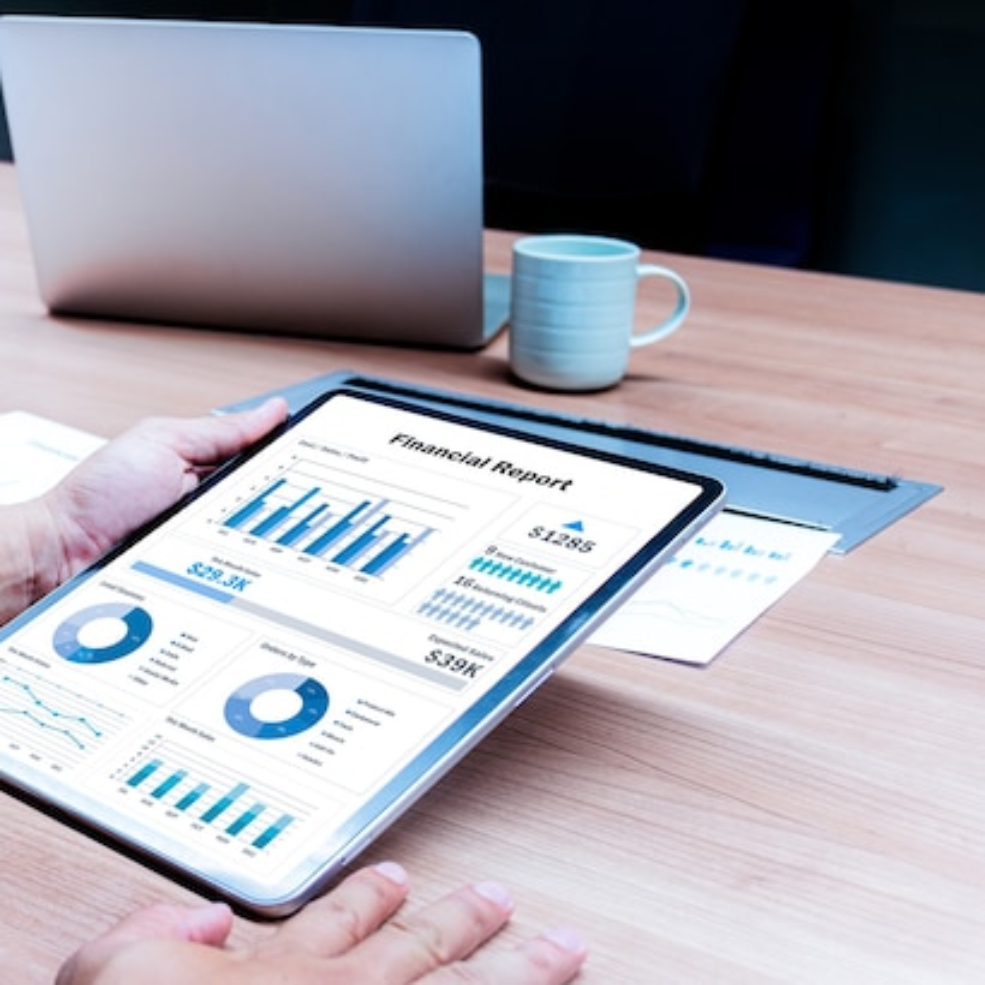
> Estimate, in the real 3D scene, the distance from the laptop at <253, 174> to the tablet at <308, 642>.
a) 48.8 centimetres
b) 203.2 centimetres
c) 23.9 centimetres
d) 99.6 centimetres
a)
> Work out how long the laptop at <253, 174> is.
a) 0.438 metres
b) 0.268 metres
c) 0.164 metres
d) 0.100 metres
b)
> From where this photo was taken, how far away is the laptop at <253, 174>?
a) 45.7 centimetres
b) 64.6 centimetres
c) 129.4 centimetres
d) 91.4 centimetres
c)
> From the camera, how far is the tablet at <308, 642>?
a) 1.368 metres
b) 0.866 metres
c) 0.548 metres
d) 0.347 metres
b)
